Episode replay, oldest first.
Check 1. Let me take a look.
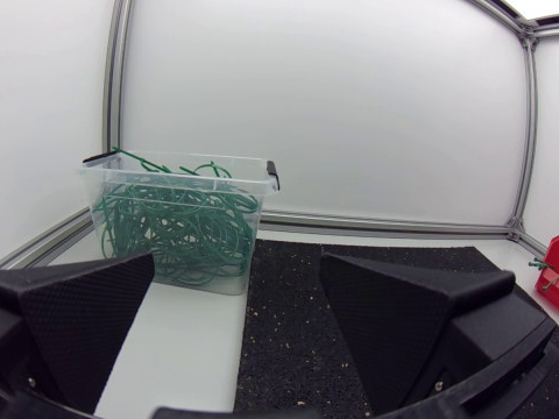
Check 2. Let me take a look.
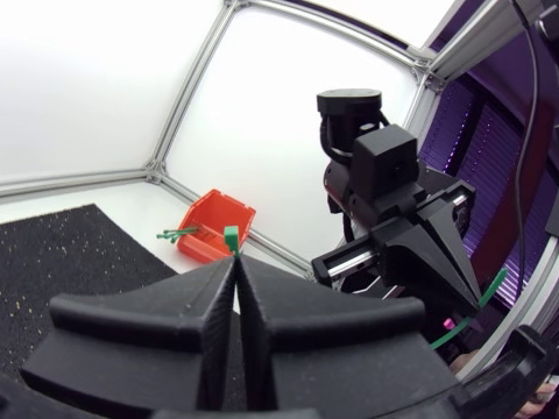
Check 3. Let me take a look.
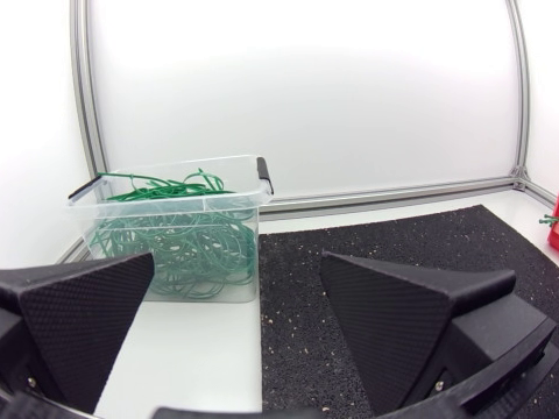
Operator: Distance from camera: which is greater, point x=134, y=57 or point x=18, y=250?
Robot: point x=134, y=57
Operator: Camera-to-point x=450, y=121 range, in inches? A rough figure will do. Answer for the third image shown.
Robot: 24
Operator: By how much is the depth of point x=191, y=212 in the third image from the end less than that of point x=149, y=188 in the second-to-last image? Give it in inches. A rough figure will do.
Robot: 20
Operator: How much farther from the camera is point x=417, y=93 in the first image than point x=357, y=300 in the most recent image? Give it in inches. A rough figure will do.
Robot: 20
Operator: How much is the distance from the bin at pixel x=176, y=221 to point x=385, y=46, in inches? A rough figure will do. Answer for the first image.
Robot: 25
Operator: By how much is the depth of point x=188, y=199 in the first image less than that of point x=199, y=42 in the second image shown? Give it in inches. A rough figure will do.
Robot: 17
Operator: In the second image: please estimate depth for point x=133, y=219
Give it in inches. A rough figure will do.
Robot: 24
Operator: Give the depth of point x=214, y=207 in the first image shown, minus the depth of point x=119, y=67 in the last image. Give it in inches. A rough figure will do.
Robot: -6
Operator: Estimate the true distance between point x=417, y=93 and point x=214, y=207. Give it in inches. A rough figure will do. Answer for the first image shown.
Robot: 24
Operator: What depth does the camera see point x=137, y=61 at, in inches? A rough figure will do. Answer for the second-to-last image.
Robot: 22
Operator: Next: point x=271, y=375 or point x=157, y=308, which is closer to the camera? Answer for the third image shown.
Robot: point x=271, y=375
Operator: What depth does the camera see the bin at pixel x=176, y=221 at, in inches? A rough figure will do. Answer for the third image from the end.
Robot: 13
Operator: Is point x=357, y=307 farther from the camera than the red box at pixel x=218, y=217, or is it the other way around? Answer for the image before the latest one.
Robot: red box at pixel x=218, y=217
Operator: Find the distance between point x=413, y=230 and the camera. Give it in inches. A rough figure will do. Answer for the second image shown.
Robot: 7
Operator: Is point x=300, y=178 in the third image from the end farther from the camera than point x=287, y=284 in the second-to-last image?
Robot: Yes.
